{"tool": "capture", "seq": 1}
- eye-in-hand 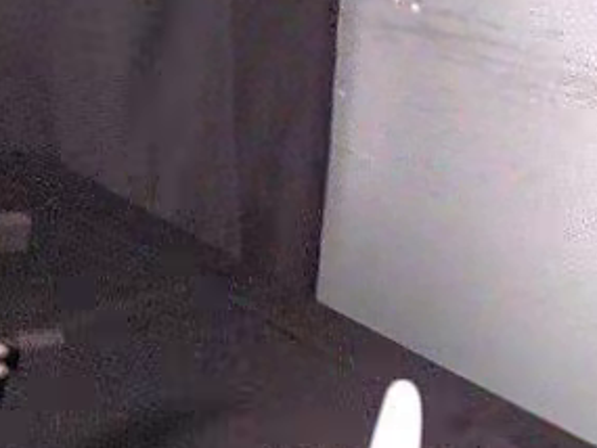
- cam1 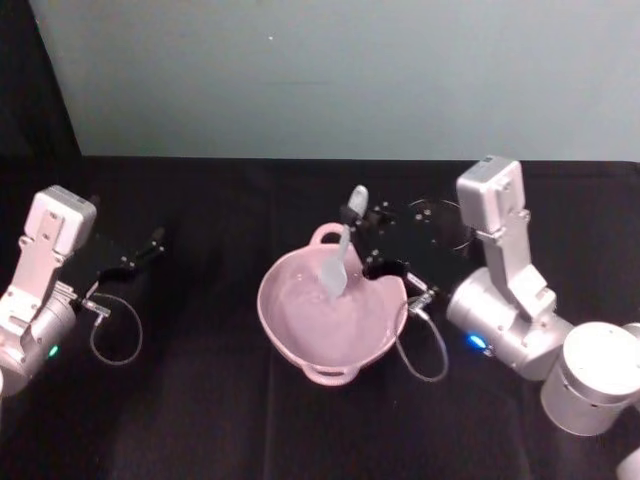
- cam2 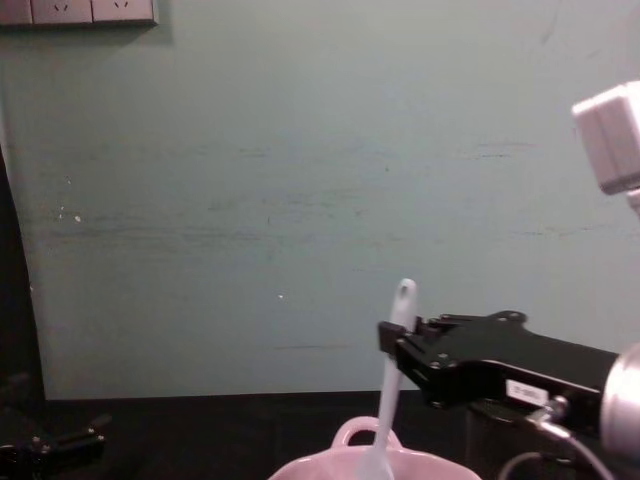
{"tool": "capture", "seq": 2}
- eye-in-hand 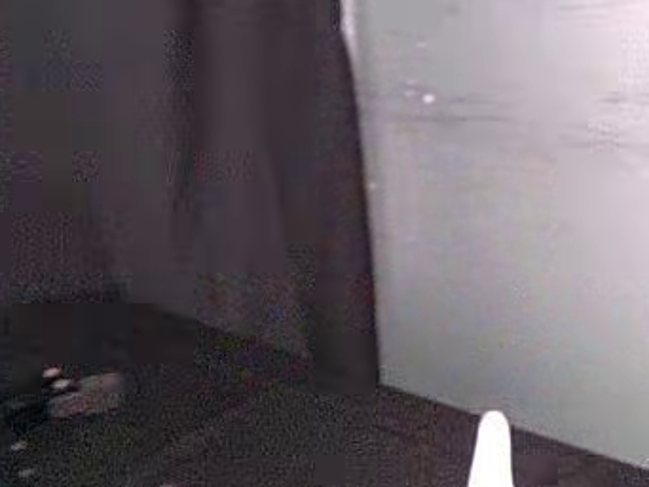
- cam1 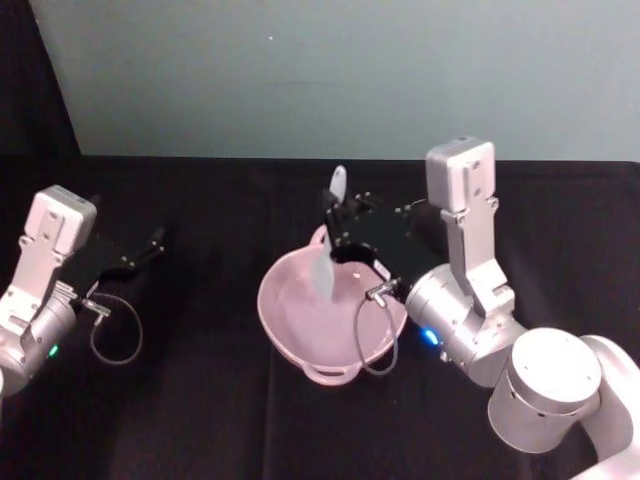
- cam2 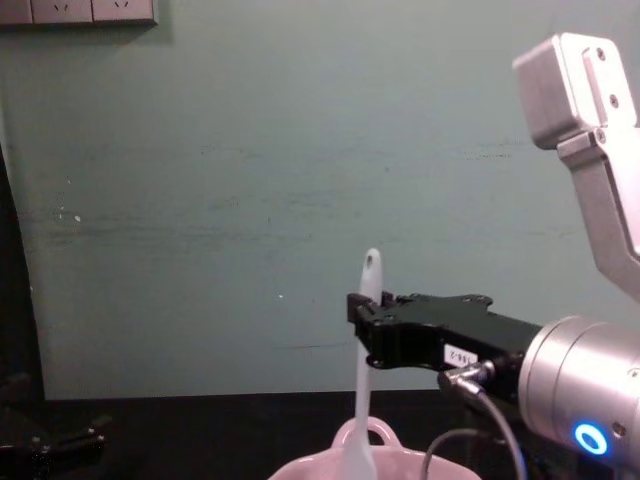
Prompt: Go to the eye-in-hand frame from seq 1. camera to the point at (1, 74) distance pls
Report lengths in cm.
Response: Around 80.7 centimetres.

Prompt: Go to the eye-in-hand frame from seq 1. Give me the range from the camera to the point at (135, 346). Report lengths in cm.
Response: Approximately 54.4 centimetres.

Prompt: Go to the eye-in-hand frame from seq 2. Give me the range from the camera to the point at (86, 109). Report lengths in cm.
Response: Estimated at 78.8 centimetres.

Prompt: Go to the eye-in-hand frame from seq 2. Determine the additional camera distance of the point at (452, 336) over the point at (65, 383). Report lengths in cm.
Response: 52.4 centimetres, approximately.

